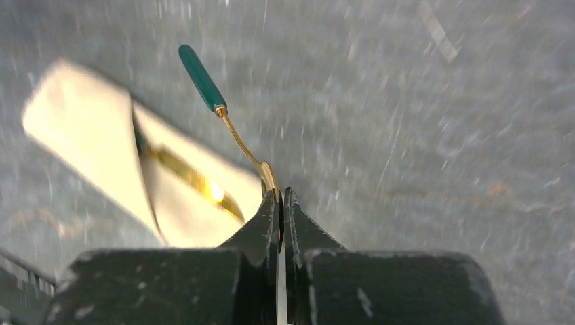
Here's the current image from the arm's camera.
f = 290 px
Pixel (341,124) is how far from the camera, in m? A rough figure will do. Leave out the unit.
0.29

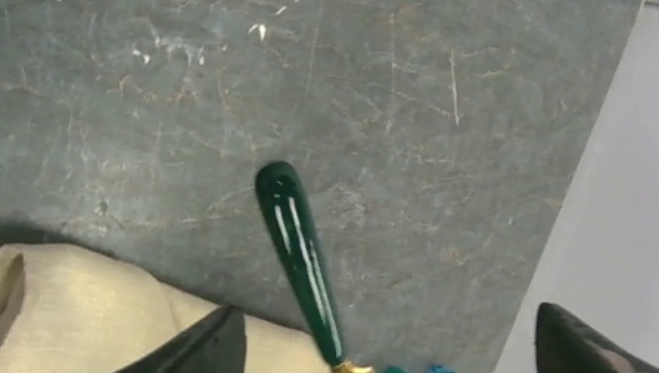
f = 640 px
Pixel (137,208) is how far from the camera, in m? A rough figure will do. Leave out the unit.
0.33

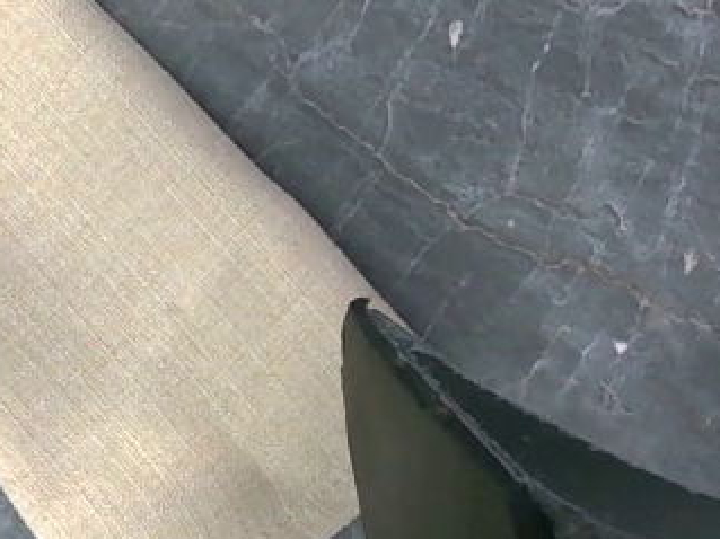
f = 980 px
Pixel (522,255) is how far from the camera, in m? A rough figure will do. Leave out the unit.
0.23

